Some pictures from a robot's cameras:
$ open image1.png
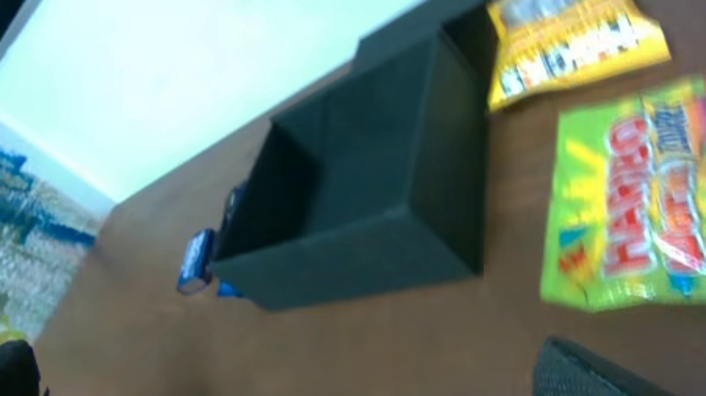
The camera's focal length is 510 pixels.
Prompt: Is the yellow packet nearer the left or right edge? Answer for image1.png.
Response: Right

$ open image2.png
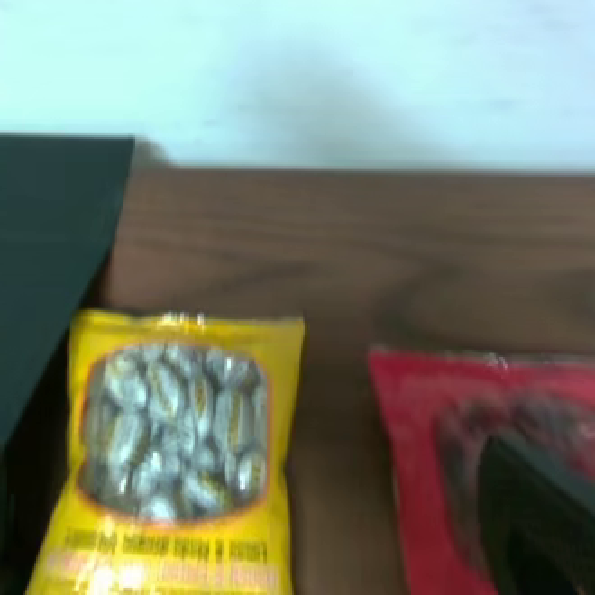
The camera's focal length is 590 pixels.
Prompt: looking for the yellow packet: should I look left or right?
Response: Left

